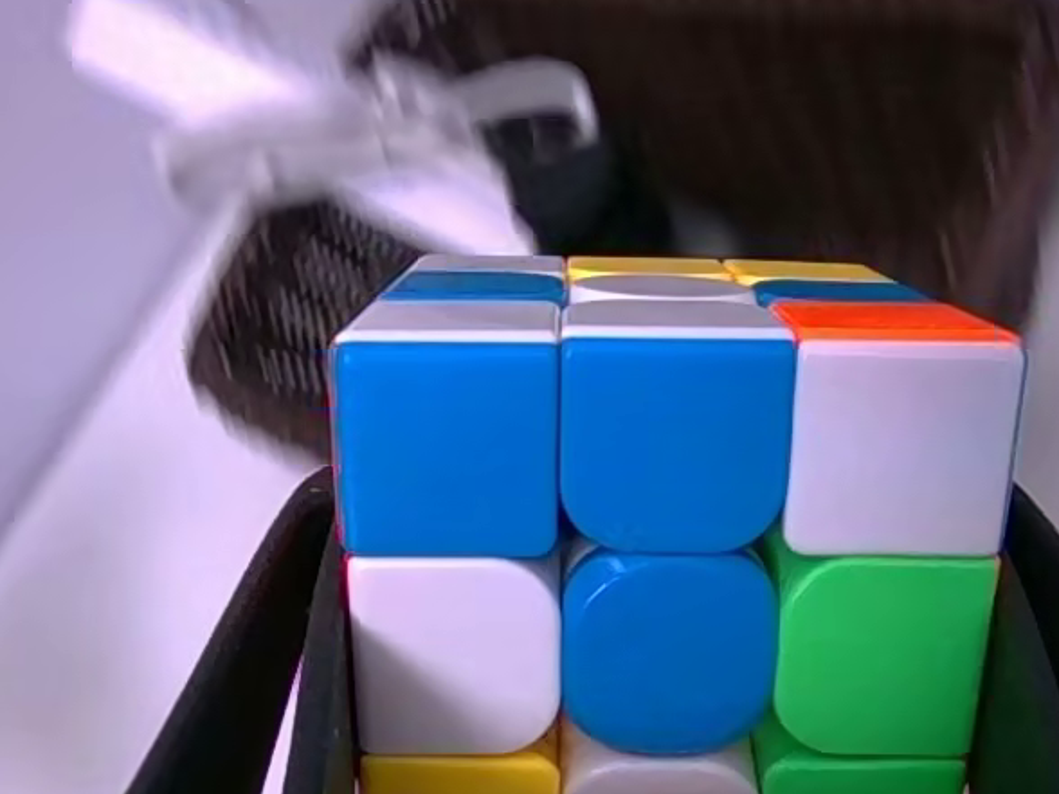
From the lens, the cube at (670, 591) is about 4.4 inches away.
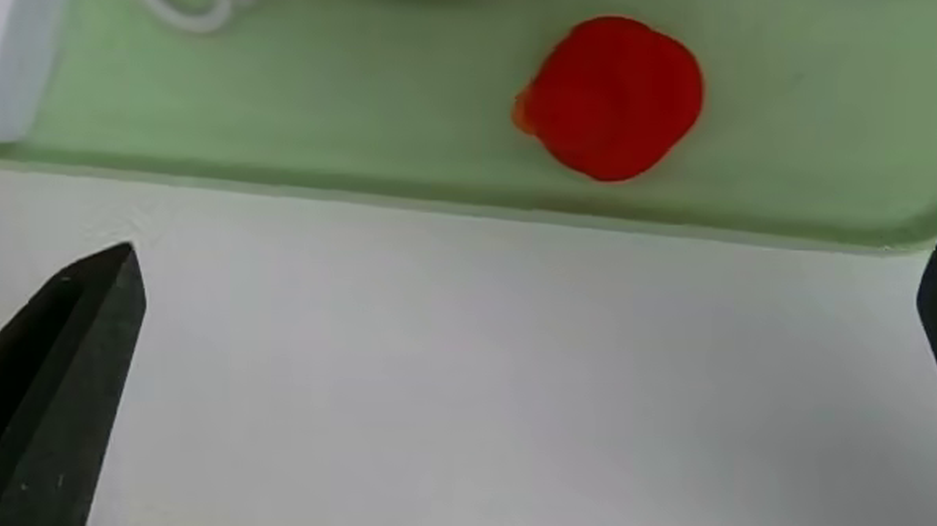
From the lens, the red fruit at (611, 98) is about 11.3 inches away.
